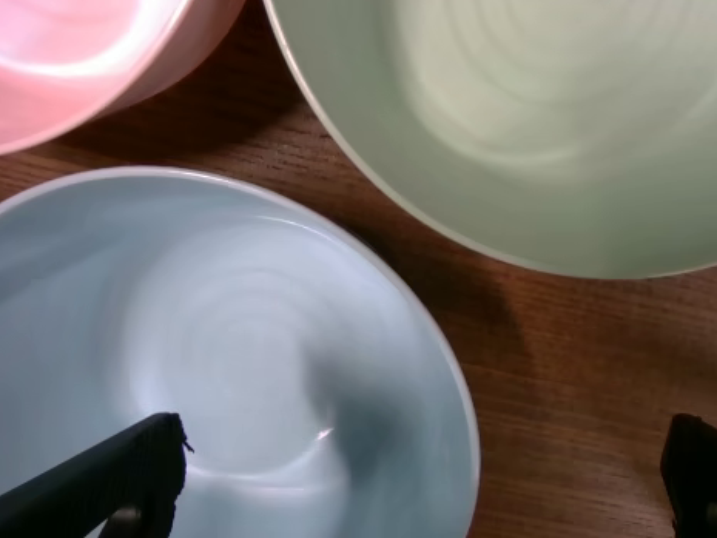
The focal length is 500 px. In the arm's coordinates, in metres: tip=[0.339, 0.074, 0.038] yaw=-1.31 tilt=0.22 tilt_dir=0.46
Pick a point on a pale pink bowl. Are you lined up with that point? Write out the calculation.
Pale pink bowl: pixel (53, 51)
Going straight down, the gripper lands at: (426, 388)
Error right in the image ≈ -0.097 m
Error up in the image ≈ 0.076 m
Image right, in the arm's axes = (cos(yaw), sin(yaw)) = (cos(-1.31), sin(-1.31)) = (0.258, -0.966)
Image up, in the arm's axes = (-sin(yaw), cos(yaw)) = (0.966, 0.258)
Move = error right × image right + error up × image up = -0.097 × (0.258, -0.966) + 0.076 × (0.966, 0.258) = (0.048, 0.113) m
Target = tip + move = (0.339, 0.074) + (0.048, 0.113) = (0.387, 0.187) m
Length of the move = √(0.048² + 0.113²) = 0.123 m
Lined up (within 0.02 m)? 0.123 ≥ 0.02, so no
